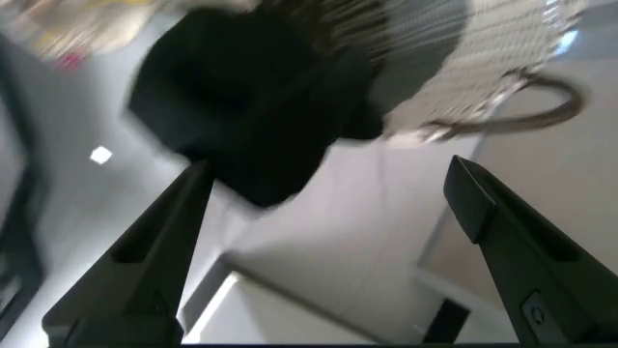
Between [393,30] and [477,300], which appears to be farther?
[477,300]

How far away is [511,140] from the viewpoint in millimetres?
950

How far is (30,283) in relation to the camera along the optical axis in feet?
1.797

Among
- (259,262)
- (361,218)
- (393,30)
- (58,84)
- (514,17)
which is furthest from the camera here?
(361,218)

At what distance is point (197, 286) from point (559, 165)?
0.964 m

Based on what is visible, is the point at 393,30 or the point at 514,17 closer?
the point at 514,17

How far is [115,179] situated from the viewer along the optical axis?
570 millimetres

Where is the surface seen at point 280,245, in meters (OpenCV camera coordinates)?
(-0.062, 0.174, 0.752)

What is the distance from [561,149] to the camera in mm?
842

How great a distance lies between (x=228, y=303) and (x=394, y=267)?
0.556m

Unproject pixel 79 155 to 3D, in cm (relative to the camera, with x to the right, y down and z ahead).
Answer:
(-39.6, -3.0, 54.1)

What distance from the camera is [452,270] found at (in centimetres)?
87.9

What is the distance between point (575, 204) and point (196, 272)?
3.002 ft

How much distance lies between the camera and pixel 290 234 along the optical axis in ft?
2.486

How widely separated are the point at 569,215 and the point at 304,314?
0.684 m

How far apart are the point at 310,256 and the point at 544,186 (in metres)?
0.652

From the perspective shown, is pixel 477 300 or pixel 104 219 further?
pixel 477 300

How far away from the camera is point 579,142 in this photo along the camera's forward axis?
0.820 metres

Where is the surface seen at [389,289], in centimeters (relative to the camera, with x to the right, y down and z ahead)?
(25.6, 35.8, 95.2)

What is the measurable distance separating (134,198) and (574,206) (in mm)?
1000

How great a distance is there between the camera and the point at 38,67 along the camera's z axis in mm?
496

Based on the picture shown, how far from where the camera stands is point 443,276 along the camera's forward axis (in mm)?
887

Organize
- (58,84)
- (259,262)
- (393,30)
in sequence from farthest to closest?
1. (259,262)
2. (393,30)
3. (58,84)
